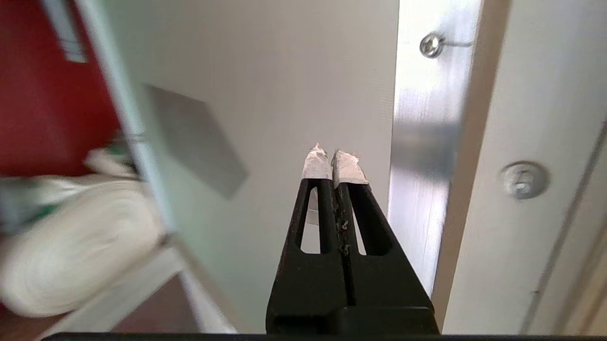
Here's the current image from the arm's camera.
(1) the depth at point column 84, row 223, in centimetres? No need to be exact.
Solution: Close to 56 centimetres.
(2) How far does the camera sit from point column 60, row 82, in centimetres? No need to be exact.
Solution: 58 centimetres or so.
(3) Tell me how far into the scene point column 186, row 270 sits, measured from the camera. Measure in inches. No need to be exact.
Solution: That's 29 inches.
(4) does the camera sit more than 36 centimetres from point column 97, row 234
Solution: yes
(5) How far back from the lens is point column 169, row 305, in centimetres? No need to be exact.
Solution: Roughly 72 centimetres from the viewpoint.
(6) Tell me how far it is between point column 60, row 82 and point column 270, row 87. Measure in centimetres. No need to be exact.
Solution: Roughly 49 centimetres in a straight line.
